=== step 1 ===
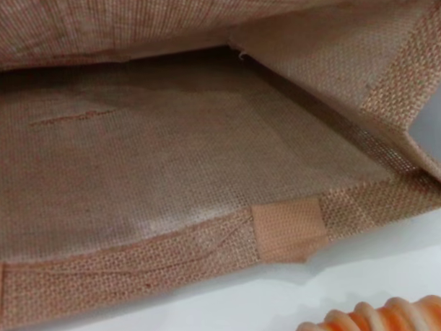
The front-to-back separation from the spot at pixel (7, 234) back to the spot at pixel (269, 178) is 3.4 cm.
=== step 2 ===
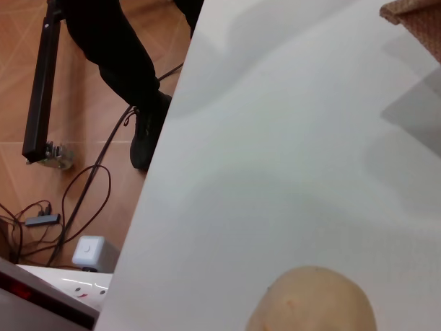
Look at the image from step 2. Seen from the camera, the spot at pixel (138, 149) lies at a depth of 125.5 cm.
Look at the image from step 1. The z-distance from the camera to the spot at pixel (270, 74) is 30.9 cm.
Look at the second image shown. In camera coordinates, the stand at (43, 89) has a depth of 139.6 cm.
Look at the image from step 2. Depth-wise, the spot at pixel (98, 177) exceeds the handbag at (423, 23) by 110.0 cm.
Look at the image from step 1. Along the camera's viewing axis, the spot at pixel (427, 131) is 30.6 cm out.
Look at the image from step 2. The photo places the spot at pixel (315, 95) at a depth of 29.1 cm.
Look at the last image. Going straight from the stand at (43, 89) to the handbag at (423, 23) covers 137.7 cm.
